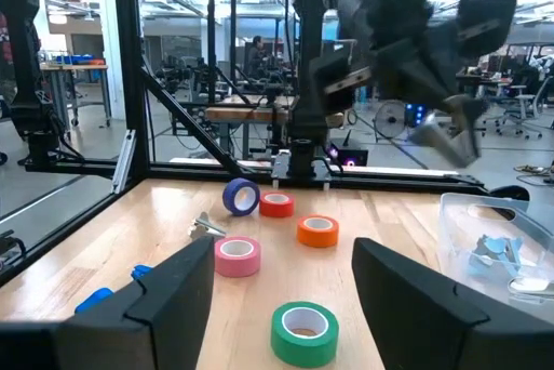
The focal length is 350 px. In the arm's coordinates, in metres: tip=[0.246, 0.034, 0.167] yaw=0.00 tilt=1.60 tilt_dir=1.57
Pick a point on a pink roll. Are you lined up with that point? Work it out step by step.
Pink roll: pixel (237, 249)
Where the gripper would land if it went straight down: below the picture
Gap right in the picture ≈ -0.036 m
Gap up in the picture ≈ 0.314 m
Picture right, in the arm's axes = (cos(yaw), sin(yaw)) = (cos(0.00), sin(0.00)) = (1.000, 0.000)
Picture up, in the arm's axes = (-sin(yaw), cos(yaw)) = (0.000, 1.000)
Move = gap right × picture right + gap up × picture up = -0.036 × (1.000, 0.000) + 0.314 × (0.000, 1.000) = (-0.036, 0.314) m
Goal = tip + move = (0.246, 0.034) + (-0.036, 0.314) = (0.210, 0.348) m
Distance to move = √((-0.036)² + 0.314²) = 0.316 m
Lined up (within 0.02 m)? 0.316 ≥ 0.02, so no
